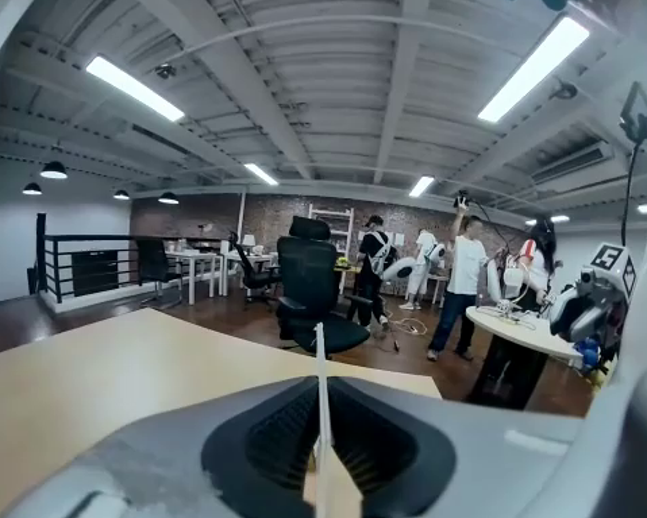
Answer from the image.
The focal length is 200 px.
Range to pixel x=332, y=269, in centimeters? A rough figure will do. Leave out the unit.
155
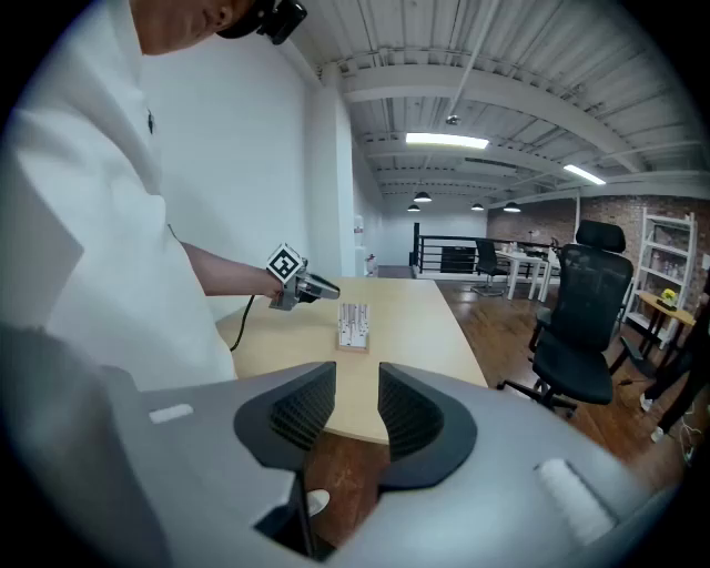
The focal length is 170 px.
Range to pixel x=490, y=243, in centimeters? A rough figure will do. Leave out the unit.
226
